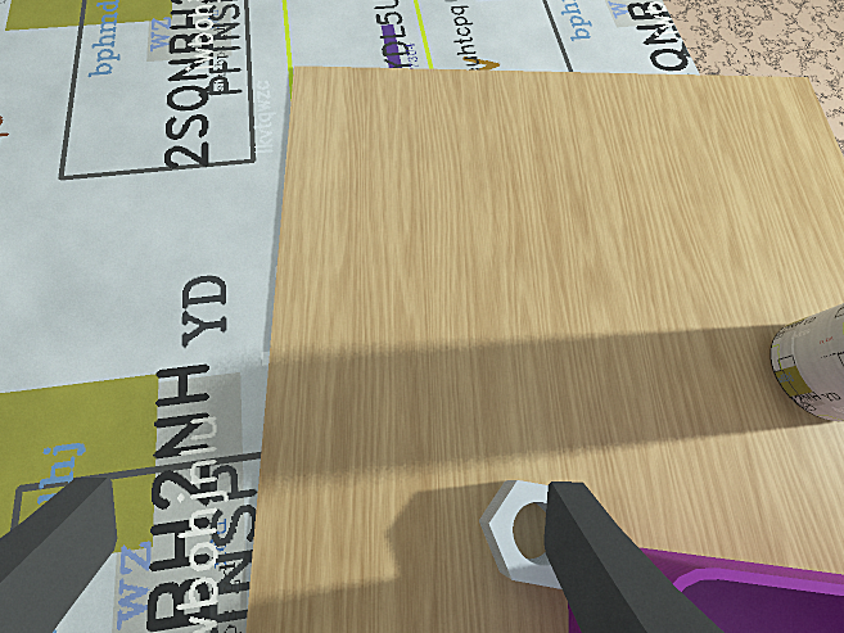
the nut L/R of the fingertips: Right.
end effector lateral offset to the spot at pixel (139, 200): Left 13.1 cm.
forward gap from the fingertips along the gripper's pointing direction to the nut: 9.0 cm.
